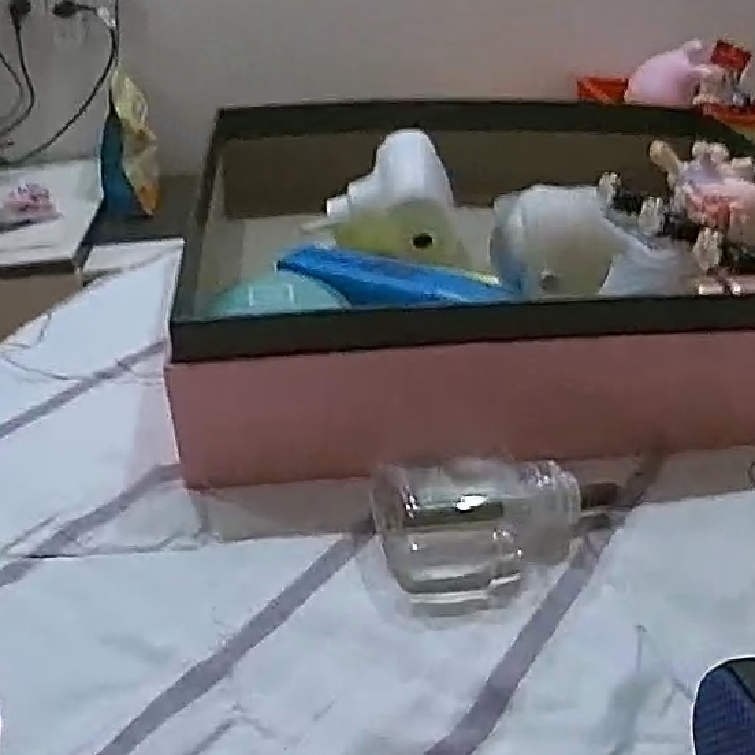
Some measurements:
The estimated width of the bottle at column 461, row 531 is 57 millimeters.
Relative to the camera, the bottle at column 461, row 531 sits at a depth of 228 millimeters.
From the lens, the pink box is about 246 millimeters away.
